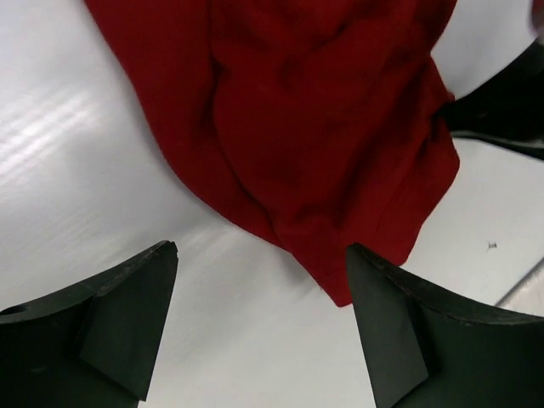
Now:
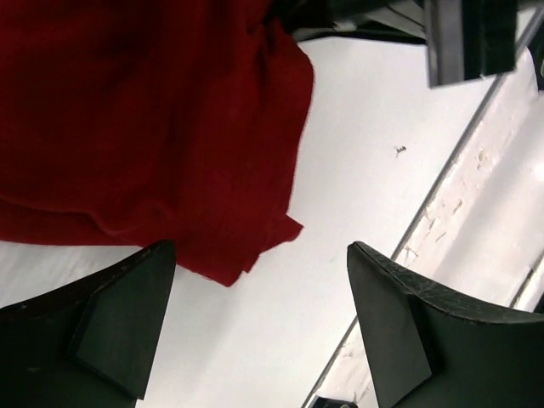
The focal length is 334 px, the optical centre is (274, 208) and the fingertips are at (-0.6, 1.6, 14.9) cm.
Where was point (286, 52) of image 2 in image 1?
[444, 142]
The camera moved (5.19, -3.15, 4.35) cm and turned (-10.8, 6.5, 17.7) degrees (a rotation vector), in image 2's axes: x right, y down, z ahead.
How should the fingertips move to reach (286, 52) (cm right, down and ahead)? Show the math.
In image 1: (444, 142)
Lens distortion: small
Without the rotation = (444, 142) rotated by (10.8, -6.5, -17.7) degrees = (371, 34)
Parallax in x = 371 − 286 = 85 px
Pixels from centre = 371 − 274 = 97 px
Depth = (focal length × move right − pixels from centre × move ahead) / parallax = (334 × 5.19 − 97 × 4.35) / 85 = (1733.46 − 421.95) / 85 = 1311.51 / 85 = 15.4 cm
Right of the camera = (x − centre x) × depth / focal length = (286 − 274) × 15.4 / 334 = 0.6 cm
Down from the camera = (y − centre y) × depth / focal length = (52 − 208) × 15.4 / 334 = -7.2 cm
Offset = (right, down, depth) − fingertips = (0.6, -7.2, 15.4) − (-0.6, 1.6, 14.9) = (1.2, -8.8, 0.5) cm
Between the fingers? no
